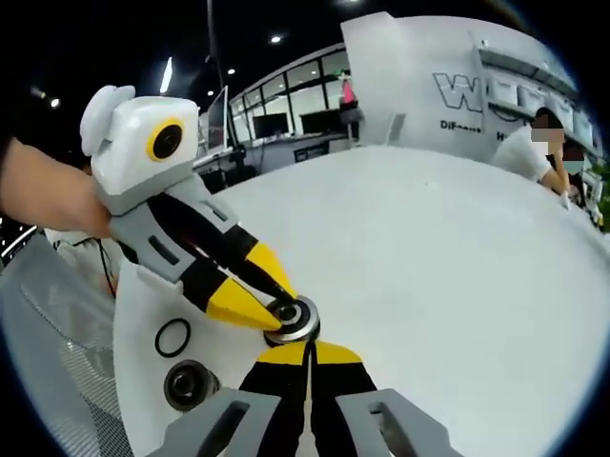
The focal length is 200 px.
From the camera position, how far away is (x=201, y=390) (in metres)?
0.087

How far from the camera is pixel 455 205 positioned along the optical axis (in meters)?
0.286

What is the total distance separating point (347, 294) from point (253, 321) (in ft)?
0.290

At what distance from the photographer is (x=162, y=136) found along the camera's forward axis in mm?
71

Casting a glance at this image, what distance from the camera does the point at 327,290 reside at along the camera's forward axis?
177mm

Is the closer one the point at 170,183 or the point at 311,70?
the point at 170,183

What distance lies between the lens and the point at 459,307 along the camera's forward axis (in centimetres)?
12.9

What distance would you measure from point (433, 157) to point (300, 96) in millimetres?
3647

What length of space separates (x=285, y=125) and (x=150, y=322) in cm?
287.1

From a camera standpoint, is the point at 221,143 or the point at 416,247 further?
the point at 221,143

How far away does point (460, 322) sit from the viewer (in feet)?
0.385

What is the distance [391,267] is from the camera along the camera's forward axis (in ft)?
0.621

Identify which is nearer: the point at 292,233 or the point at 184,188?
the point at 184,188

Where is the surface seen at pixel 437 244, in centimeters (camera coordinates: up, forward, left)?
(-0.3, 20.6, -15.7)

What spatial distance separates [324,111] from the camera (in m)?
2.755

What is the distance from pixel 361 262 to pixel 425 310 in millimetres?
84

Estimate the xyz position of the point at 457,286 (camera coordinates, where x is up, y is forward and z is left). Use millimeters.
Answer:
(-42, 149, -141)
